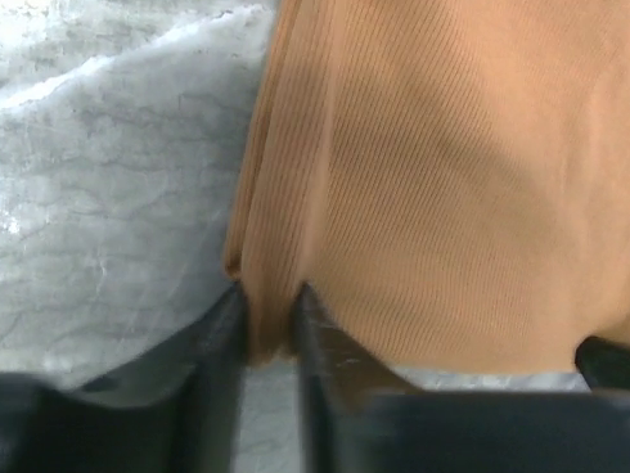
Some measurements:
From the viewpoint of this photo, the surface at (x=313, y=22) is 12.9 cm away.
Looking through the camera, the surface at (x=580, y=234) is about 19.0 cm away.
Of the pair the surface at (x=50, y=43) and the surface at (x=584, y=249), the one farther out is the surface at (x=584, y=249).
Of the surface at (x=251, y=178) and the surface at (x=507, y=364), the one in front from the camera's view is the surface at (x=251, y=178).
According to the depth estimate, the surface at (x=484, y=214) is 16.9 cm from the camera.
